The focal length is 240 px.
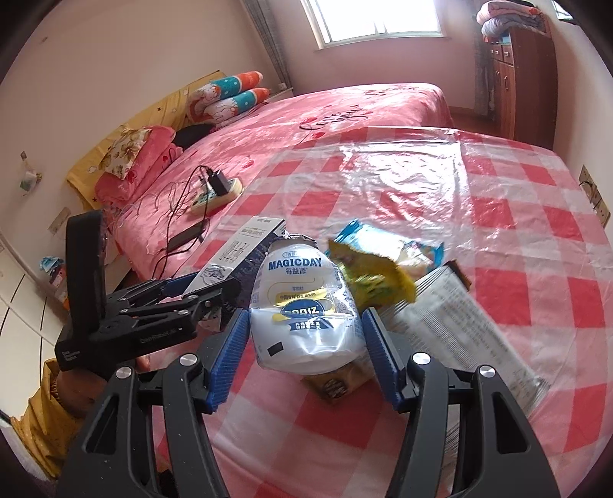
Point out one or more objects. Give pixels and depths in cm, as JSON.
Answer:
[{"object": "pink-covered bed", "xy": [345, 115], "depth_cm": 85.3}]

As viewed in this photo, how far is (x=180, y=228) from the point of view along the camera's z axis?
25.60 inches

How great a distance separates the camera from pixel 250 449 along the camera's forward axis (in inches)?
5.21

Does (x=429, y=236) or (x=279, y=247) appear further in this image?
(x=429, y=236)

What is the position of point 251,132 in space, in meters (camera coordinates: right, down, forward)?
(-0.307, -0.661, 1.140)

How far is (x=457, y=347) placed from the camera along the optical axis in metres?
0.114

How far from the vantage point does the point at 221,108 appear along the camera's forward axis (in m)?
1.632

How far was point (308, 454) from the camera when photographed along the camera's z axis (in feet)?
0.402

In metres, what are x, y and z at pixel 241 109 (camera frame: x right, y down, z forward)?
(-0.593, -1.274, 1.742)

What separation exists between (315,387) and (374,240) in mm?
129

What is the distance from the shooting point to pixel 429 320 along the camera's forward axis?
13.2cm

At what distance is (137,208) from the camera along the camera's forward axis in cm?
107.7

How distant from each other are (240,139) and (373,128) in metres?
0.929

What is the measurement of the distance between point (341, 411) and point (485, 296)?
0.148 meters

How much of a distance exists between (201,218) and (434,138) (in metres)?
0.633

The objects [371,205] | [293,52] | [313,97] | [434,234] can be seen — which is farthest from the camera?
[293,52]

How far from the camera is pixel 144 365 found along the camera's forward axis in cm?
15.4

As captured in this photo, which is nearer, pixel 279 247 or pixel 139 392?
pixel 139 392
